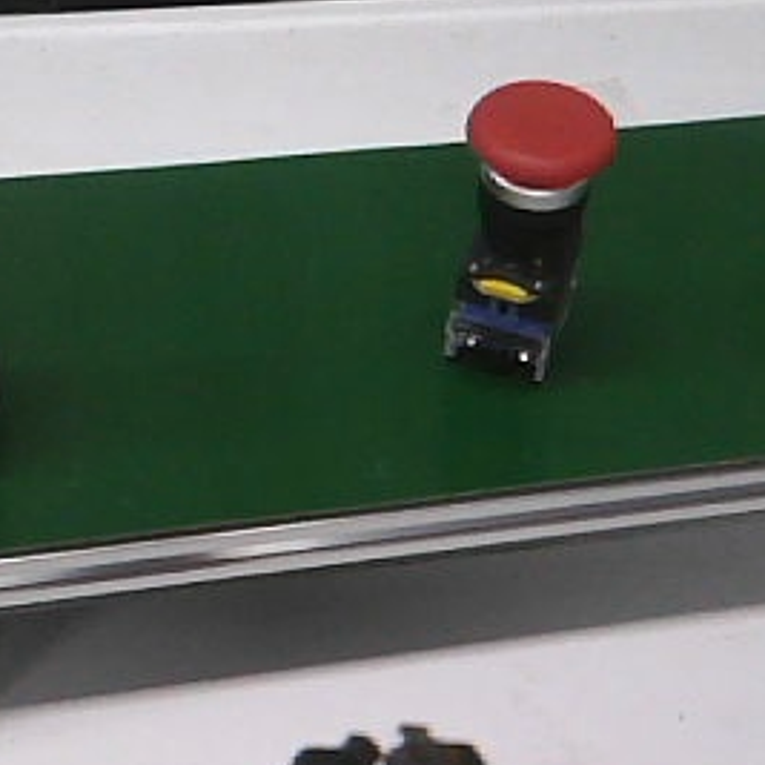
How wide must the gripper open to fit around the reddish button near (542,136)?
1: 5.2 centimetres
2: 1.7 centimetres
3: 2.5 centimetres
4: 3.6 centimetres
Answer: 4
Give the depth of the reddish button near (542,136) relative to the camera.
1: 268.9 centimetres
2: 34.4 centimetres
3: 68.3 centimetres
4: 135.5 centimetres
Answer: 2
